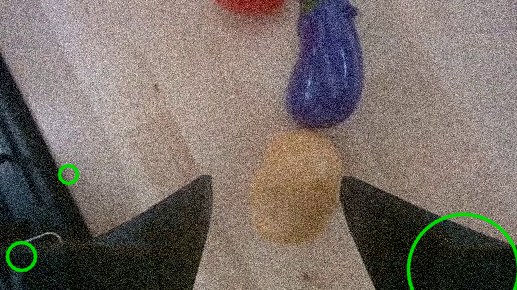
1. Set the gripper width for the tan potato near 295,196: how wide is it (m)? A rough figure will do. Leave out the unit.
0.04
